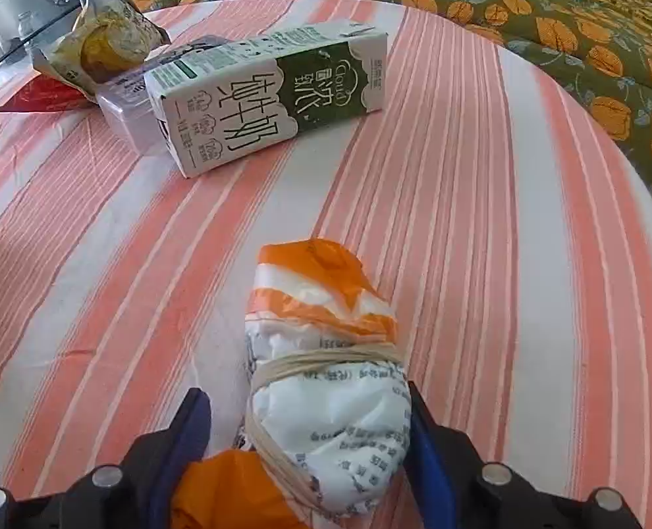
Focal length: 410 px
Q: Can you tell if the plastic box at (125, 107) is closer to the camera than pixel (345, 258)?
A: No
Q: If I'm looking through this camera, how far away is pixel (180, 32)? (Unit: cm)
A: 32.0
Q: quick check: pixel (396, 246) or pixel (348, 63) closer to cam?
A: pixel (396, 246)
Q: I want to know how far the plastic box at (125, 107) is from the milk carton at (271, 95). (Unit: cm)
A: 7.9
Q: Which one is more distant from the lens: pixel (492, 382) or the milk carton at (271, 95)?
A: milk carton at (271, 95)
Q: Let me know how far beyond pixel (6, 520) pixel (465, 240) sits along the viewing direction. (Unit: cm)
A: 11.3
